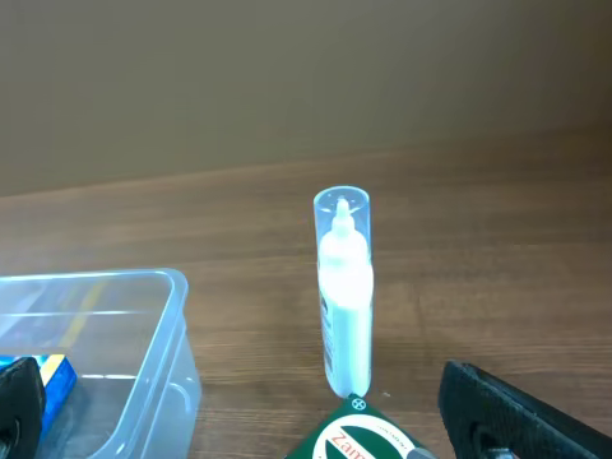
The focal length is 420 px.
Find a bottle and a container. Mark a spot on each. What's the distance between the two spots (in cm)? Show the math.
Bottle: at (342, 202), depth ≈ 21.1 cm
Container: at (105, 318), depth ≈ 29.3 cm
Difference in the image plane ≈ 16.9 cm
Depth difference = 29.3 - 21.1 = 8.2 cm
Distance = sqrt(difference in the image plane^2 + depth difference^2) = sqrt(16.9^2 + 8.2^2) = 18.8 cm
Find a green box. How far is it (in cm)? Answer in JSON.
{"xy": [356, 434], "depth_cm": 22.3}
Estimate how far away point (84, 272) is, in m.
0.456
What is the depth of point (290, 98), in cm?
55.6
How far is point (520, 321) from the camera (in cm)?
30.3
